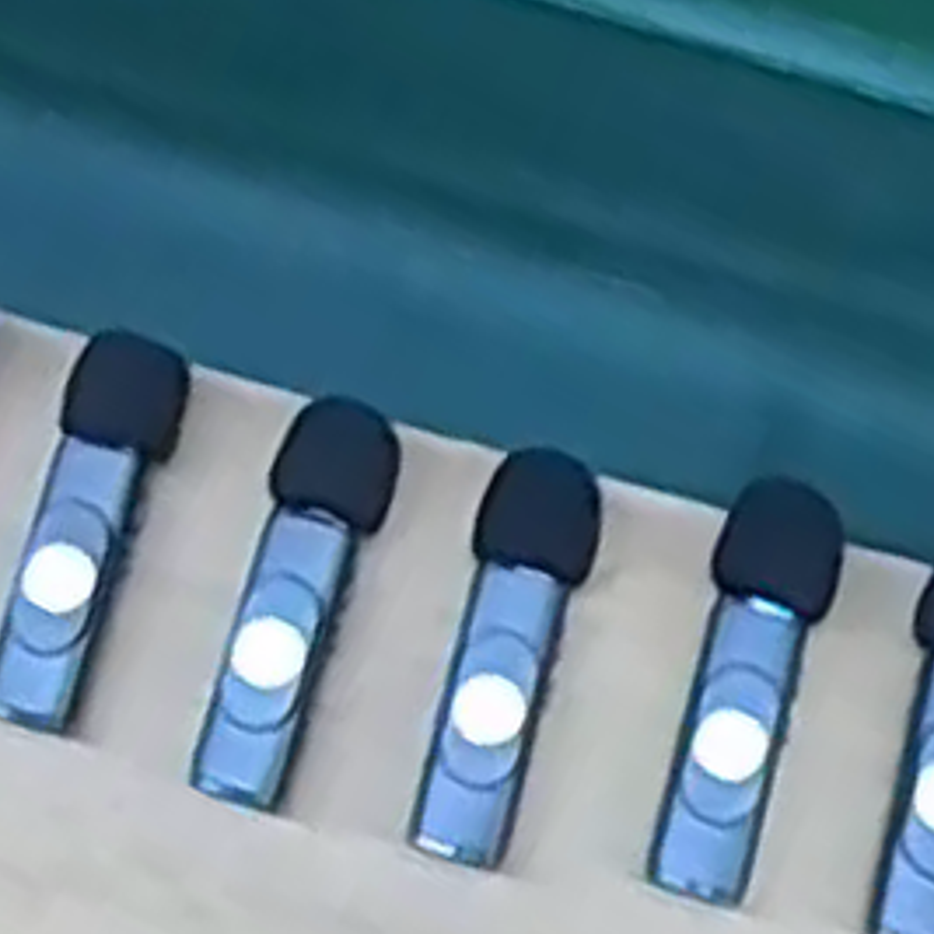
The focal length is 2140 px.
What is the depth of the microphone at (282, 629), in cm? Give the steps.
Edge pixels: (355, 400), (222, 801)
Real span across the line of sight ≈ 6.7 cm
Apparent span = √((355 − 222)² + (801 − 400)²) = 422 px
Depth = focal length × real span ÷ apparent span = 2140 × 6.7 ÷ 422 = 34.0 cm
